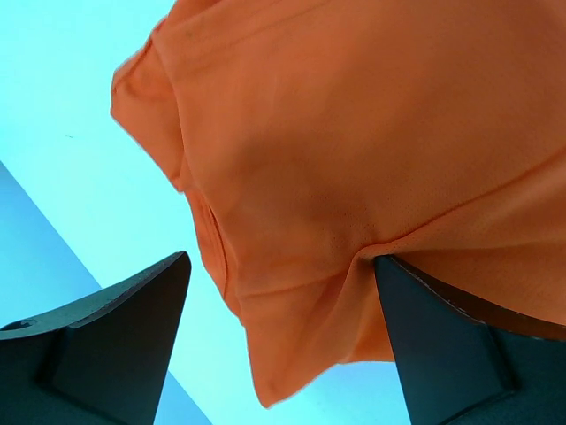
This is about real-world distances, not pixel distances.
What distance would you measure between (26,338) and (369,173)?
111 millimetres

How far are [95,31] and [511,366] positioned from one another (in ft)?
0.830

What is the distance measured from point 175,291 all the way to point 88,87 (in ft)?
0.597

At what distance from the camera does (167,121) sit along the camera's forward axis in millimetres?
187

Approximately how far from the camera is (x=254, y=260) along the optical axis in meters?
0.169

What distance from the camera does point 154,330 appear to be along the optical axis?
4.31 inches

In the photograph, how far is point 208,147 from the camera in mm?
164

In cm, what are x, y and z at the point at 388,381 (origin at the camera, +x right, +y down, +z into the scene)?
(5.4, 8.6, 18.1)

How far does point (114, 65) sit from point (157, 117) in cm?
5.4

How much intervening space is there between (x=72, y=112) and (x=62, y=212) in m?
0.150

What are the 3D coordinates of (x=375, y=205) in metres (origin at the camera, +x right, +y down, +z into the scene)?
(0.035, -0.005, 0.133)

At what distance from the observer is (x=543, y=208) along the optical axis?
104 mm

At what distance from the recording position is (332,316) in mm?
154

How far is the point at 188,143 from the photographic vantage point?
6.75 inches

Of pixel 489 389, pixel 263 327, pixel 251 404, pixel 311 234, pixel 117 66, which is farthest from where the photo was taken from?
pixel 251 404

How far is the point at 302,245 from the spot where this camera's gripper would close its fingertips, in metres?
0.012

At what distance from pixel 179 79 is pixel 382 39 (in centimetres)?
9.7

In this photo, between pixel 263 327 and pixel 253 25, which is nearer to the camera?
pixel 253 25

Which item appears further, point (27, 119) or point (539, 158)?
point (27, 119)

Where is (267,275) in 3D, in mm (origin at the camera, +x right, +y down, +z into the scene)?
(-9, 28, 167)

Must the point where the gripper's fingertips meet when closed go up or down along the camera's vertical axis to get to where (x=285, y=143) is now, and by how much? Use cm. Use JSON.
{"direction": "up", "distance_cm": 4.8}

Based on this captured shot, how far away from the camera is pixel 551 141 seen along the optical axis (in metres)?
0.098

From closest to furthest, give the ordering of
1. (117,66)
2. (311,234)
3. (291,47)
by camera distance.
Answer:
(291,47) → (311,234) → (117,66)

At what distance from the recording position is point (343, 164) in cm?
13.4

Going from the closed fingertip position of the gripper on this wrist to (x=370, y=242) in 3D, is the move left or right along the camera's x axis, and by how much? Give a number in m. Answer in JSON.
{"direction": "right", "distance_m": 0.036}

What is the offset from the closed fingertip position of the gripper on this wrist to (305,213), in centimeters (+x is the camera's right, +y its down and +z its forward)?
(1.0, -1.9, 0.1)
